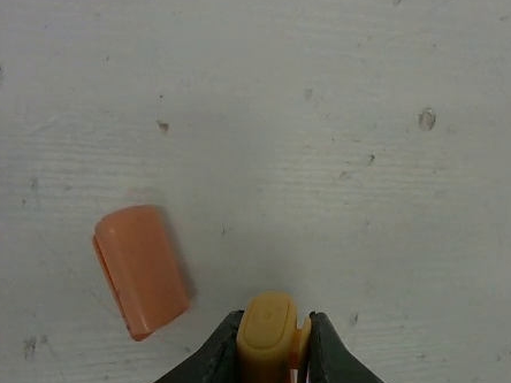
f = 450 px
Q1. If the orange cap at pixel (132, 246) were moved slightly rightward in the frame, would it get farther from the yellow cap at pixel (271, 339) in the image?
A. no
B. yes
A1. A.

Q2. Which way should the orange cap at pixel (132, 246) be pushed to move it toward the middle of the photo, right or left?
A. left
B. right
A2. B.

